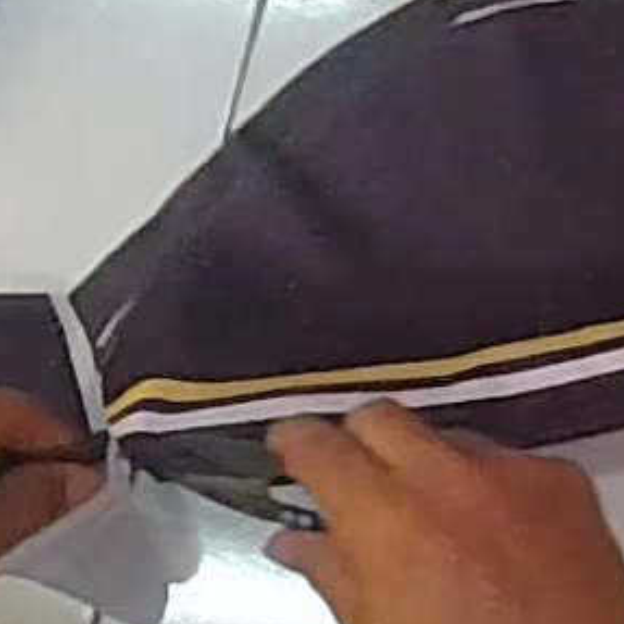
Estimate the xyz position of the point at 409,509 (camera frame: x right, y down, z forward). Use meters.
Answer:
(0.027, 0.055, 0.364)

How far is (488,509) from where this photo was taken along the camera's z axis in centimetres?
36.6

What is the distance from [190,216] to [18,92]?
3.55 inches

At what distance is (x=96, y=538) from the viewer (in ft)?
1.57

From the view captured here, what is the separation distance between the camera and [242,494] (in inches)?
17.53

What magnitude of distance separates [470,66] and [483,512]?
0.25 meters

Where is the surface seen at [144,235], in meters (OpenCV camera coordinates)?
(-0.068, -0.031, 0.544)

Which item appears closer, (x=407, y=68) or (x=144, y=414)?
(x=144, y=414)

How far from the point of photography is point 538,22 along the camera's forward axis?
1.806ft

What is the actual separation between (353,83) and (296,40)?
3.0cm

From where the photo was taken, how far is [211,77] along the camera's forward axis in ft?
1.83

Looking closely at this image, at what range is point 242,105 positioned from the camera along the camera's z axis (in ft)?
1.83

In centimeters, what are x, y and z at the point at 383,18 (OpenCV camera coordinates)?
(3.1, -12.5, 55.5)

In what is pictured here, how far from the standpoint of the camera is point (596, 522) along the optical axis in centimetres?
37.7

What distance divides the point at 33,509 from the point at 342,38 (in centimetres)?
24.6

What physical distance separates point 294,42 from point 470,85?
0.08 metres

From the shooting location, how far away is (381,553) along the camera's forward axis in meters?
0.37

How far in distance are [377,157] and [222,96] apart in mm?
70

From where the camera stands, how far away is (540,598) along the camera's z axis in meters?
0.35
